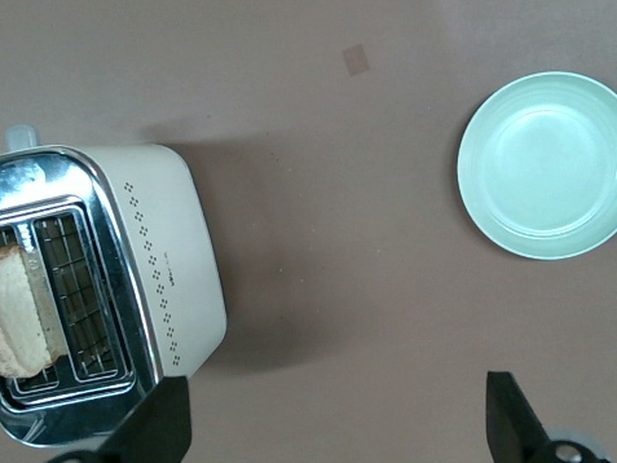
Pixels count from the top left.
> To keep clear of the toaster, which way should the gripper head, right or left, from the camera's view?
right
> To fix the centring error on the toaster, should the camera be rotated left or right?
left
